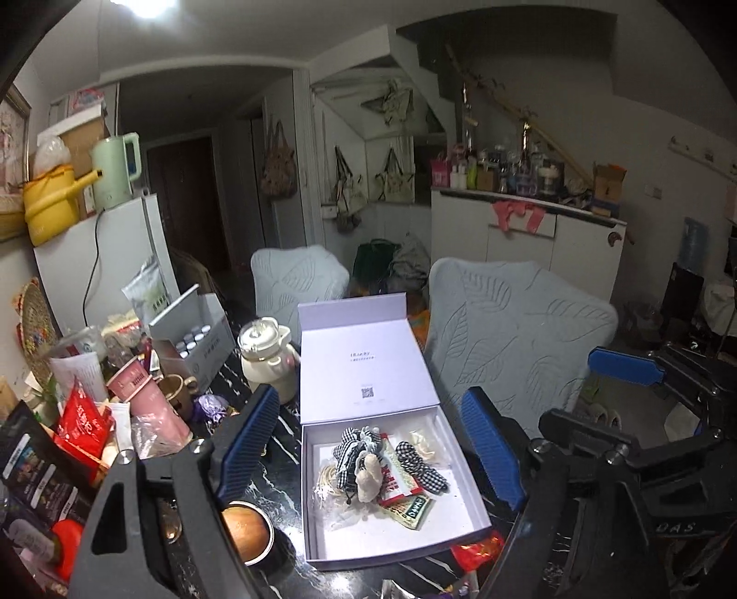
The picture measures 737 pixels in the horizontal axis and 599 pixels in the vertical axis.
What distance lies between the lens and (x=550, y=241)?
121.1 cm

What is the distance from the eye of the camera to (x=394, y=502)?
32.0cm

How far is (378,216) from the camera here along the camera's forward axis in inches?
92.92

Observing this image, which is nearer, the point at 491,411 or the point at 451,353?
the point at 491,411

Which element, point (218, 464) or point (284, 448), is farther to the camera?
point (284, 448)

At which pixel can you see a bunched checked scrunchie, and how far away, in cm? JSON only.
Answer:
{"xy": [355, 454], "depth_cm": 33.1}

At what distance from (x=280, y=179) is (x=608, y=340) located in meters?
2.232

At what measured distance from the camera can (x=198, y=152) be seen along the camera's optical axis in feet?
8.968

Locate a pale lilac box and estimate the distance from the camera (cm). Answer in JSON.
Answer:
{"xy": [438, 521], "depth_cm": 29.8}

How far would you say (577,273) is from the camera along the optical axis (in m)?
1.166

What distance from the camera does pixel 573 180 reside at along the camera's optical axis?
1.207 m

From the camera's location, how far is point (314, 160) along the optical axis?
176.9cm

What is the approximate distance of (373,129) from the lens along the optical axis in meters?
2.038

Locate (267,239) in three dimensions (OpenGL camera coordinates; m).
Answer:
(-1.101, 0.798, -2.924)

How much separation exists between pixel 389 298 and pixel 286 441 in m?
0.346

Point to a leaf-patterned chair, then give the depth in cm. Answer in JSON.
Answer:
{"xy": [516, 332], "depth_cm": 55.5}

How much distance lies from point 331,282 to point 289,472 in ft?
1.281

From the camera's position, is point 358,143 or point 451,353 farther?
point 358,143

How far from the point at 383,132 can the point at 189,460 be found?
262.3 cm

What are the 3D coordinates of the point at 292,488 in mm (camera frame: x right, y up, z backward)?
(-114, -271, -360)

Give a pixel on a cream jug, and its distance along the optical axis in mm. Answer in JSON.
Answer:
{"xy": [270, 364], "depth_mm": 464}
